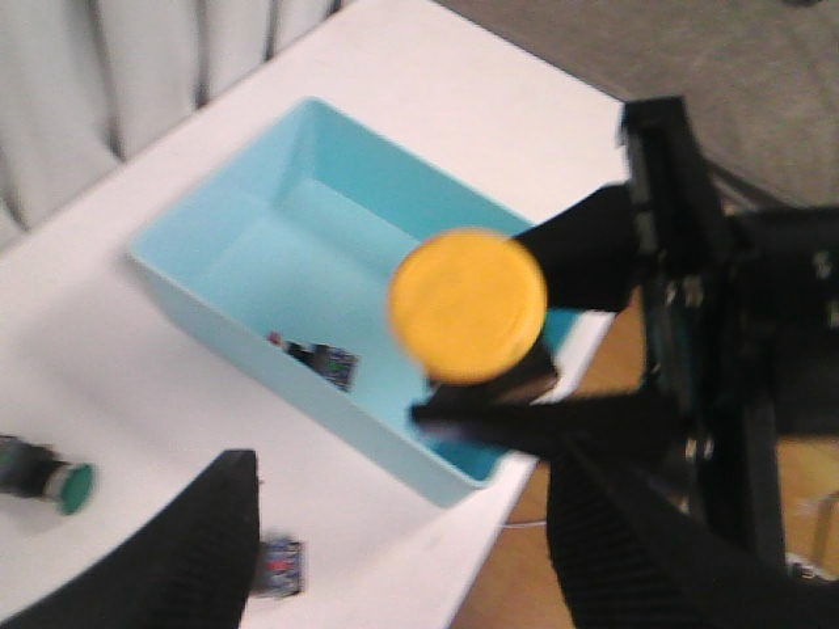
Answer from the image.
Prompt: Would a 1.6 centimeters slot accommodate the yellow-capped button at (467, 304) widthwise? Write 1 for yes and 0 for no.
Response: 0

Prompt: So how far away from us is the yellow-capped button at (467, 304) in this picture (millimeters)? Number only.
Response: 152

